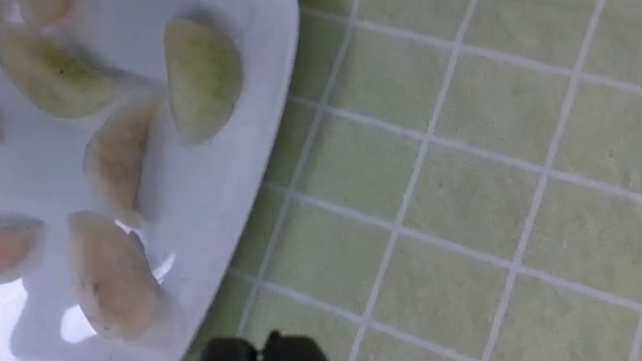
Query: Because of the dumpling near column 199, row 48, which side of the frame is the safe lane, left or right?
Result: right
Query: Which side should I shove the dumpling from, right or left, so it slides out of the frame across the closer side edge?
Result: right
